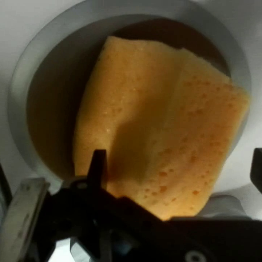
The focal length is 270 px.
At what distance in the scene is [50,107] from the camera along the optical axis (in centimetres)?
17.8

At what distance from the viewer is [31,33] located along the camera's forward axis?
0.151 metres

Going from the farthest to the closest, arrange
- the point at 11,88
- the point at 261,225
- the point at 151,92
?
the point at 11,88 → the point at 151,92 → the point at 261,225

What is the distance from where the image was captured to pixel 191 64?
0.139 m

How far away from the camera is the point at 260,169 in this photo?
147mm

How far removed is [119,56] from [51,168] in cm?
10.7

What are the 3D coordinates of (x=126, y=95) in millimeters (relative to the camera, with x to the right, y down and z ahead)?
(-3, -20, 148)

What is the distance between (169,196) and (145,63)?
0.075 meters

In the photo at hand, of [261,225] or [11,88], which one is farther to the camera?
[11,88]

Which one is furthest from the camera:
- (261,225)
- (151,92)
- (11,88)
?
(11,88)

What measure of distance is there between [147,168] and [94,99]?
0.052 m

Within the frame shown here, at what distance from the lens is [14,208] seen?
0.099 metres

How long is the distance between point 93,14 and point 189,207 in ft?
0.404

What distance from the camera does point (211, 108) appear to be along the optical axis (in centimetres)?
14.4

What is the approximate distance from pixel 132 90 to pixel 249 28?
0.261 ft

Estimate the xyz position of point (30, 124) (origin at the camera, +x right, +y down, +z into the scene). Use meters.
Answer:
(-0.069, -0.005, 0.183)

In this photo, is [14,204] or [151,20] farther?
[151,20]

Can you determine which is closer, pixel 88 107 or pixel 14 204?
pixel 14 204

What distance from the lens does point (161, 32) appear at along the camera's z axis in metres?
0.154

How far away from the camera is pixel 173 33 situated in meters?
0.155

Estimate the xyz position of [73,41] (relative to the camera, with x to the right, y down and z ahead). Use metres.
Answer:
(-0.033, -0.052, 0.155)

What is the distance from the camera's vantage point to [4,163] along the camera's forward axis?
0.658 ft
